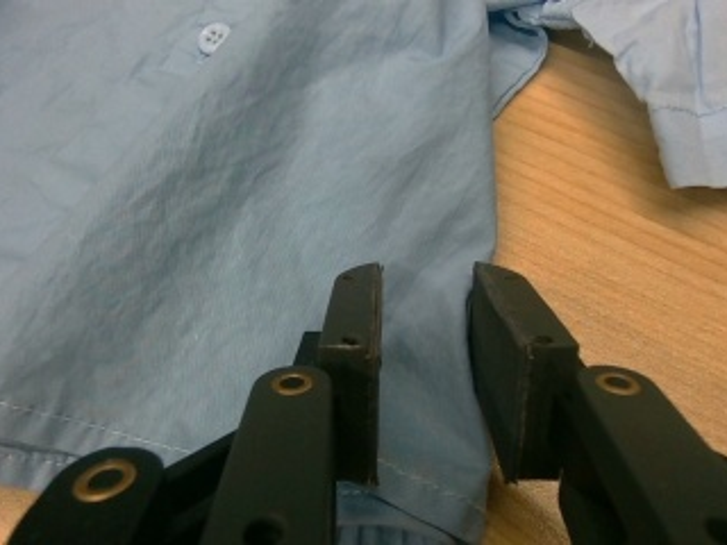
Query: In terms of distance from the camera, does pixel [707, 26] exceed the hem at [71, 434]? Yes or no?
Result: Yes.
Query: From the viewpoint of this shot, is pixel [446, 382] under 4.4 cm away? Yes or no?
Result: No.
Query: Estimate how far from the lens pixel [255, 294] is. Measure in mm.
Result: ~102 mm.
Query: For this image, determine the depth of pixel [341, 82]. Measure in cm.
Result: ~12.7 cm.
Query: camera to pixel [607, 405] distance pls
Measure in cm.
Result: ~6.1 cm.
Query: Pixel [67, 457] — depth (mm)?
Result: ~95 mm.
